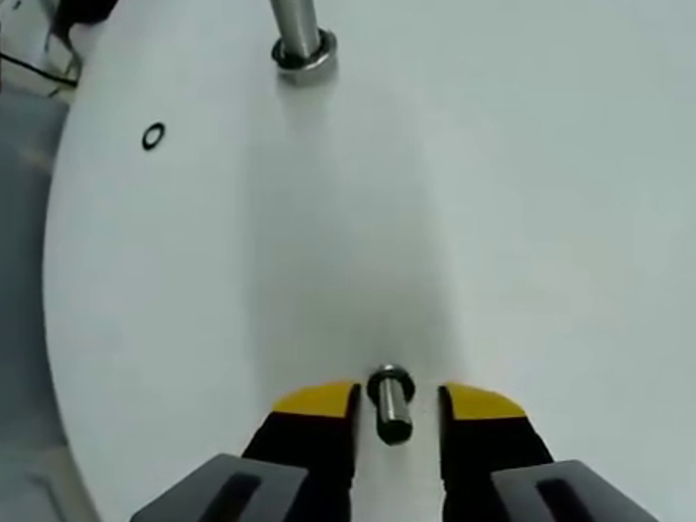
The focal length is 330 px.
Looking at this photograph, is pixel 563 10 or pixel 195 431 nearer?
pixel 195 431

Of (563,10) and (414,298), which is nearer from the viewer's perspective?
(414,298)

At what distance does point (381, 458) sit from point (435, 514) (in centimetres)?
4.4

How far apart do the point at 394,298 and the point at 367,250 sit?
0.02 metres

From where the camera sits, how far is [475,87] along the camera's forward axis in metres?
0.15

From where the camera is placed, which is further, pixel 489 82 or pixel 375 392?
pixel 489 82

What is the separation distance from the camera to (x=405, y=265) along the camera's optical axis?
0.14 meters

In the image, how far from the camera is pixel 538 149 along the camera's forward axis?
0.15 metres

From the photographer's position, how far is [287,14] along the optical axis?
0.12 meters

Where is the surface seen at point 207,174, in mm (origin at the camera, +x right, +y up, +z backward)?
(-75, 44, -161)

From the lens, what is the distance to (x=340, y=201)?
0.15 metres

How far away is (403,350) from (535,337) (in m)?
0.06

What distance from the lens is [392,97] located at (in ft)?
0.52

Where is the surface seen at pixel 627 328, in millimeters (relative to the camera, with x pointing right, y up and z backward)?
(145, -39, -127)

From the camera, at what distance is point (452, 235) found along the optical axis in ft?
0.47

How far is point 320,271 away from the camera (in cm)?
14.7

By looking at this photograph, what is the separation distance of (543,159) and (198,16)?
0.26 meters
